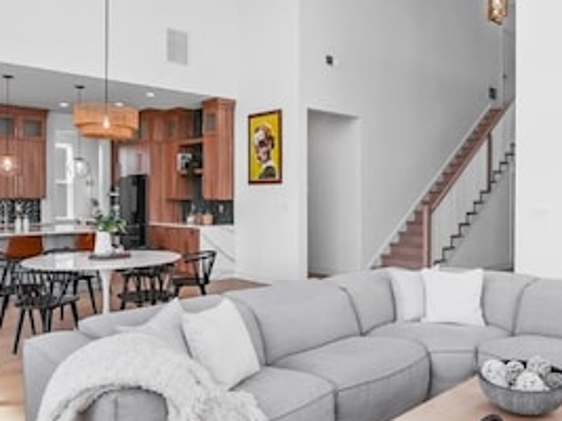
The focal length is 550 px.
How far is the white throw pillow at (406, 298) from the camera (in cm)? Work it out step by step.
Opposite edges: (405, 269), (408, 321)
True size ~ 37.6 cm
Size in pixels = sqrt((408 - 405)**2 + (321 - 269)**2) = 52 px
Distance = focal length * true size / size in pixels = 550 * 37.6 / 52 = 397.7 cm
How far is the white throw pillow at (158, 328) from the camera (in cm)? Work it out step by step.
Opposite edges: (119, 331), (183, 331)
True size ~ 29.9 cm
Size in pixels = 183 - 119 = 64 px
Distance = focal length * true size / size in pixels = 550 * 29.9 / 64 = 257.0 cm
